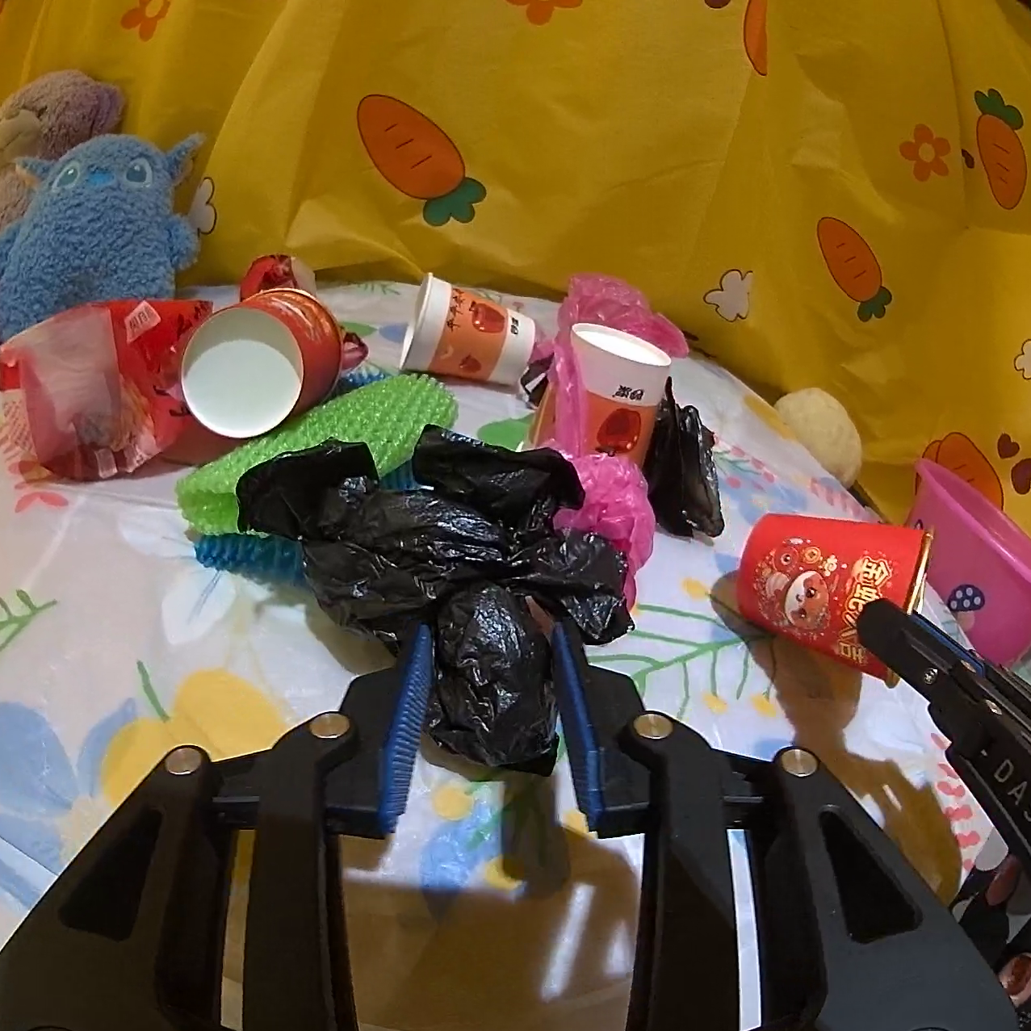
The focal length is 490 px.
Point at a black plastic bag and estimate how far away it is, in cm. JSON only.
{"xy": [455, 555], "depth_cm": 12.4}
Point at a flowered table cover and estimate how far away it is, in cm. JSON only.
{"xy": [119, 657], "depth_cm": 12.2}
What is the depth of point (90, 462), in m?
0.17
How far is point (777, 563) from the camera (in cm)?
17.6
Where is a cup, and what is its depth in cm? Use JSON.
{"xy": [459, 333], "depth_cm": 30.1}
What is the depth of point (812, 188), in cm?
41.0
